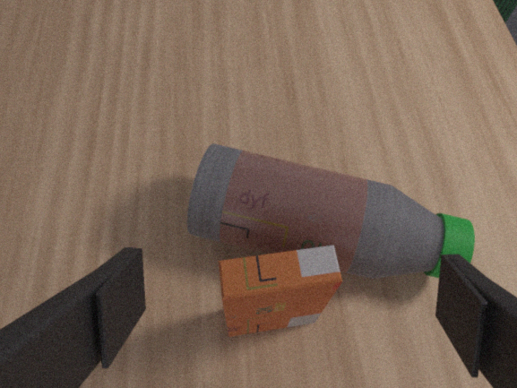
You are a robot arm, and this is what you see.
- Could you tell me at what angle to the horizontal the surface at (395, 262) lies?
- 65°.
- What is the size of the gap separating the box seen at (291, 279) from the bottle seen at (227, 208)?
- 0.9 centimetres.
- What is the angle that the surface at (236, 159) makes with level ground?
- 21°.
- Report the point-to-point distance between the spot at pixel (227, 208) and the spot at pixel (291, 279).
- 5.5 centimetres.
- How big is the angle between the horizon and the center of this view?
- 63°.
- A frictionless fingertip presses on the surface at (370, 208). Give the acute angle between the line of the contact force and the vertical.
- 3°.
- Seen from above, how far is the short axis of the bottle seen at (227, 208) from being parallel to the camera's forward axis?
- 14°.
